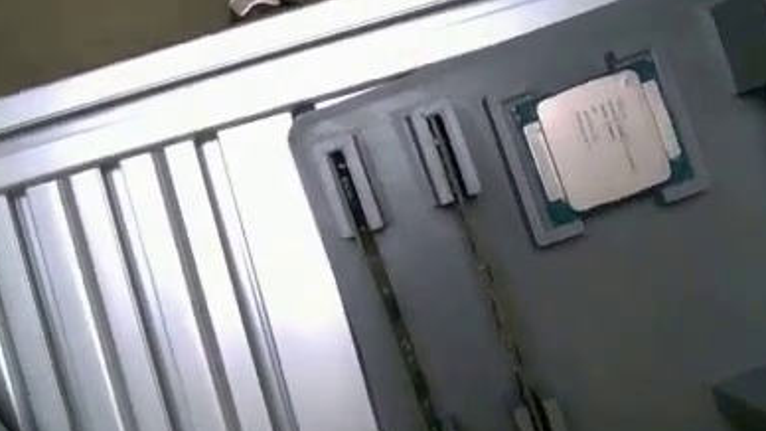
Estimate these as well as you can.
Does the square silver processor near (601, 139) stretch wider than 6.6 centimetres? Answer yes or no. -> no
